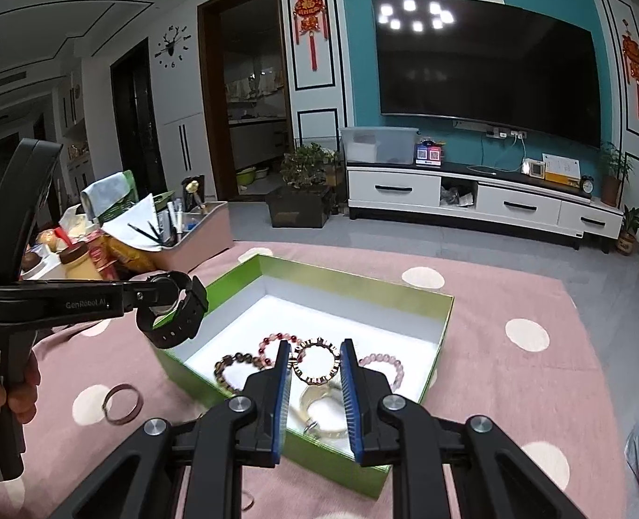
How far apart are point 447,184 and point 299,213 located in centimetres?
100.2

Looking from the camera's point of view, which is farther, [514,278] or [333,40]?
[333,40]

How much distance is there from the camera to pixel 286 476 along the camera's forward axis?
19.5 cm

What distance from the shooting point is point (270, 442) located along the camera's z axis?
0.061 meters

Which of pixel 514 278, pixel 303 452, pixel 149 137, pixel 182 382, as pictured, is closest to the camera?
pixel 303 452

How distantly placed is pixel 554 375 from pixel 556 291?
8.37 inches

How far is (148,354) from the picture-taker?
0.337 m

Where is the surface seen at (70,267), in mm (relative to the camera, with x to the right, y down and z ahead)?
(-428, 6, 359)

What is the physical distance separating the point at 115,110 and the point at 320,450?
4.295 m

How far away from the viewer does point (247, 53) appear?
3.459 meters

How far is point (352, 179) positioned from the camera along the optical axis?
183.7 centimetres

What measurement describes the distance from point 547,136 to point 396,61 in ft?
3.877

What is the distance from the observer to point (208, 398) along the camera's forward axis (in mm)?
235

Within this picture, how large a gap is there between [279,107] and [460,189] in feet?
10.184

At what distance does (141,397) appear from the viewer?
26.9cm

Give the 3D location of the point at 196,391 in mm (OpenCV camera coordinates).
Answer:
(-125, 132, 250)

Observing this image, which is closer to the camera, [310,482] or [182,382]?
[310,482]

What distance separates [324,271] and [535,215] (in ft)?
5.790

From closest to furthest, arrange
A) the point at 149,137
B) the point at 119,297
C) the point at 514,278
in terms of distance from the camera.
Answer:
1. the point at 119,297
2. the point at 514,278
3. the point at 149,137

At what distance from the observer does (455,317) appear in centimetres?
36.4

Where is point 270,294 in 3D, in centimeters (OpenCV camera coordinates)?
(-7.7, 5.4, 44.4)

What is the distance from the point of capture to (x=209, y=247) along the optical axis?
58.1 cm

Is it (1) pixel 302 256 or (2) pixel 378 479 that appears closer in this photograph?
(2) pixel 378 479
